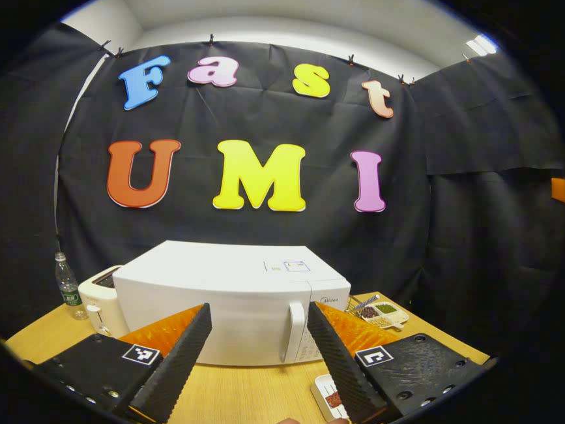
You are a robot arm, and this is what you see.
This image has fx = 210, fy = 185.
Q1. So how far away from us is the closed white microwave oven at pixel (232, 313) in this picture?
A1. around 275 mm

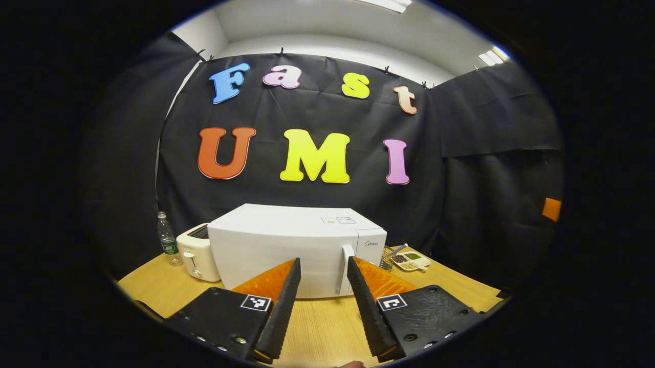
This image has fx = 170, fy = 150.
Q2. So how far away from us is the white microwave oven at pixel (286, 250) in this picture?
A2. around 296 mm

